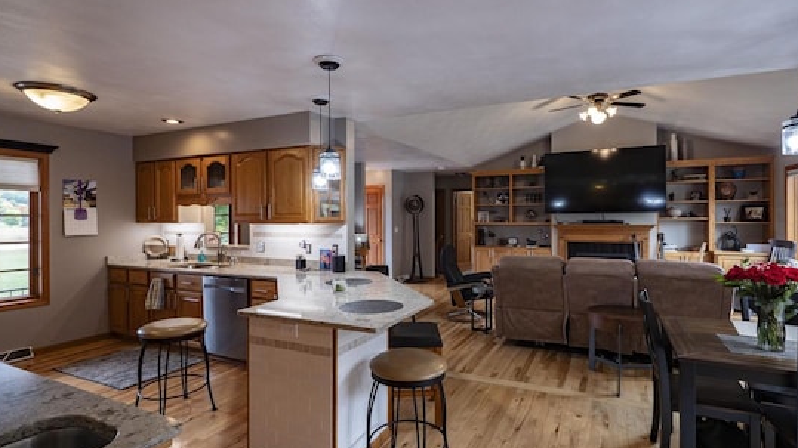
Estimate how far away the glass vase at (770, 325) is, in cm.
191.8
